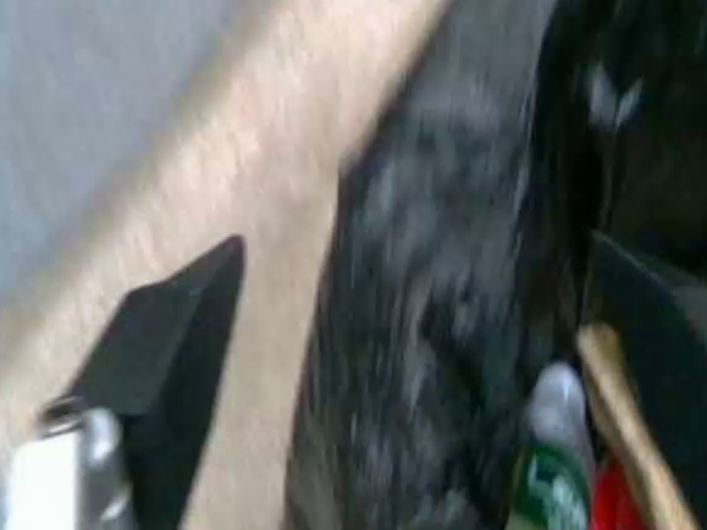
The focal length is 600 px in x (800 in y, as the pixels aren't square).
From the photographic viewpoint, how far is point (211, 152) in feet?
1.53

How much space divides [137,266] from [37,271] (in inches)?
2.65

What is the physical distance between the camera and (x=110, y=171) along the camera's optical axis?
43.8cm

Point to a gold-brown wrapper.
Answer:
(661, 514)

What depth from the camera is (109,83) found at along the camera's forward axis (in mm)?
402

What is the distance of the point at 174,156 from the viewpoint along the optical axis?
1.519 feet

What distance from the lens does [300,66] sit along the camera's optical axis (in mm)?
502

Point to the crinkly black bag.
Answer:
(440, 308)

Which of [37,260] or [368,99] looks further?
[368,99]

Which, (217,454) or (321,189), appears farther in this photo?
(321,189)

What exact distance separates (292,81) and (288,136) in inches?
1.65

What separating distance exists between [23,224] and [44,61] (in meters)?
0.09

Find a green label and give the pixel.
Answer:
[551, 479]

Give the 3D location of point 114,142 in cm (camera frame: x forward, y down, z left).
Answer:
(42.9, -6.5, 17.0)

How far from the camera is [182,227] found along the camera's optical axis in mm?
442

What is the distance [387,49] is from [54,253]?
11.37 inches

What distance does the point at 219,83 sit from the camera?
0.49 metres

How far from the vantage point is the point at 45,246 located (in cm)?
41.8

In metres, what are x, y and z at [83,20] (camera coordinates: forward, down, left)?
(0.362, -0.110, 0.162)
